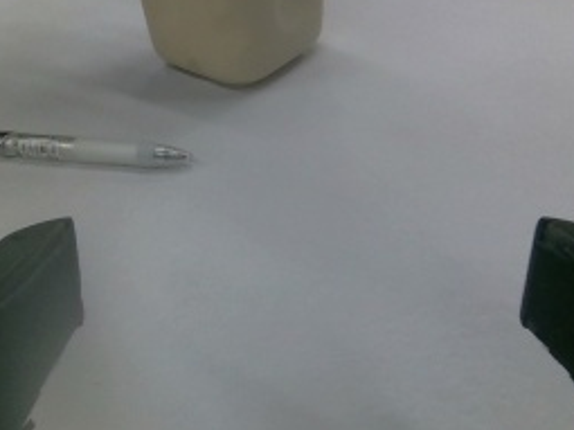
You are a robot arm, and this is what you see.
Q: Compute the depth of point (332, 158) in camera coordinates. (Unit: cm)
A: The depth is 21.3 centimetres.
Q: Which object has the greater depth, point (214, 127) or point (374, 332)?
A: It's point (214, 127).
Q: What's the as-the-crow-flies distance from point (332, 158) to point (199, 75)? (Unit: cm)
A: It comes to 10.4 centimetres.
